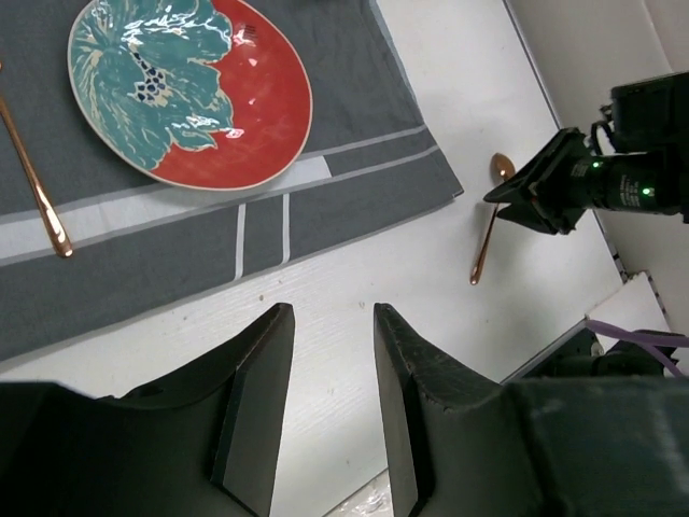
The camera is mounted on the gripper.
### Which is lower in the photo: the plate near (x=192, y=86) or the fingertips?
The fingertips

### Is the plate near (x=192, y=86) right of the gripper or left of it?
Left

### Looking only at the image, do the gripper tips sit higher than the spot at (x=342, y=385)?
Yes

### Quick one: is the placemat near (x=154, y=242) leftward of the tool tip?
Yes

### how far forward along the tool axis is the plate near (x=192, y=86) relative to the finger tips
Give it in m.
0.301 meters

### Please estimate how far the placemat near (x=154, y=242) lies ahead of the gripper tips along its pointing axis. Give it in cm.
15.9 centimeters

